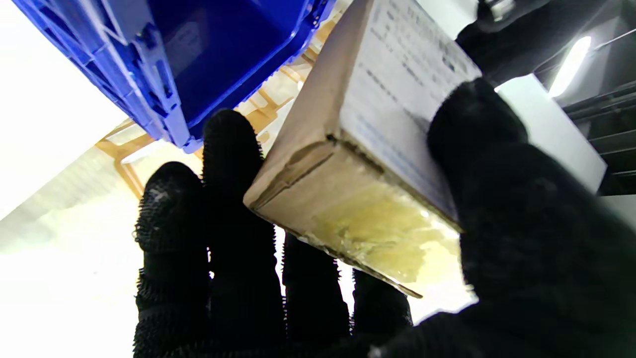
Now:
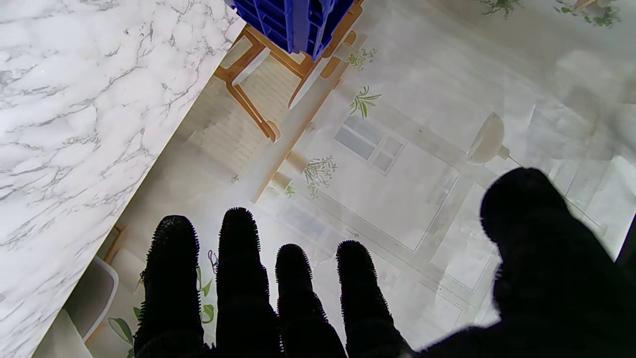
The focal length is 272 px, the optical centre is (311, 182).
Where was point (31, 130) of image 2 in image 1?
out of view
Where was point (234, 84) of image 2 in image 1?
[124, 163]
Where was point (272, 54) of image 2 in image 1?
hidden
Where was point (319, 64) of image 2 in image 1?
hidden
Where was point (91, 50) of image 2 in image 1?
out of view
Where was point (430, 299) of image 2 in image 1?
out of view
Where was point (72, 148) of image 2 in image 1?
out of view
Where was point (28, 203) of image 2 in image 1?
out of view
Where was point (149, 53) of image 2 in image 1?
out of view
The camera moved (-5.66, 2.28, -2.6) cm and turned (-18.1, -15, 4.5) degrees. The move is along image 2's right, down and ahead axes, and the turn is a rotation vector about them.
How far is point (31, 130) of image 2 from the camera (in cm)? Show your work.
Match in image 1: out of view, so can't triangulate
Depth by eye ≈ 21.6 cm
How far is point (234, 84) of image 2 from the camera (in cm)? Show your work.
Match in image 1: (124, 163)
Lens distortion: small
With the camera's turn undone = (124, 163) rotated by (18.1, 15, -4.5) degrees = (203, 92)
Shift in x = 203 - 234 = -31 px
Pixels from centre = 203 - 311 = -108 px
Depth = (focal length · move right - pixels from centre · move ahead) / shift = (272 · (-5.66) - (-108) · (-2.6)) / (-31) = (-1539.52 - 280.8) / (-31) = -1820.32 / (-31) = 58.7 cm
